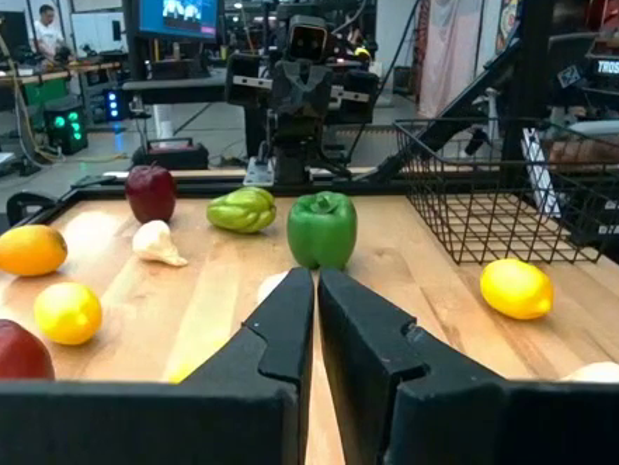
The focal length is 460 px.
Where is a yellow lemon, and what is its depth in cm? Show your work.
Pixel: (517, 288)
Endpoints: (508, 314), (526, 262)
Span in the image = √((526 − 508)² + (314 − 262)²) = 55 px
Real span ≈ 5.0 cm
Depth = focal length × real span / span in the image = 460 × 5.0 / 55 = 41.8 cm
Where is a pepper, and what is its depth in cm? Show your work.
Pixel: (323, 212)
Endpoints: (288, 230), (355, 230)
Span in the image = 355 − 288 = 67 px
Real span ≈ 7.2 cm
Depth = focal length × real span / span in the image = 460 × 7.2 / 67 = 49.4 cm
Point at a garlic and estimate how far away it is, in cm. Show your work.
Pixel: (152, 242)
Endpoints: (140, 258), (172, 240)
Span in the image = √((172 − 140)² + (258 − 240)²) = 37 px
Real span ≈ 4.3 cm
Depth = focal length × real span / span in the image = 460 × 4.3 / 37 = 53.5 cm
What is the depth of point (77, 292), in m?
0.391
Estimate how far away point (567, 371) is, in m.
0.348
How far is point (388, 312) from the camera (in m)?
0.080
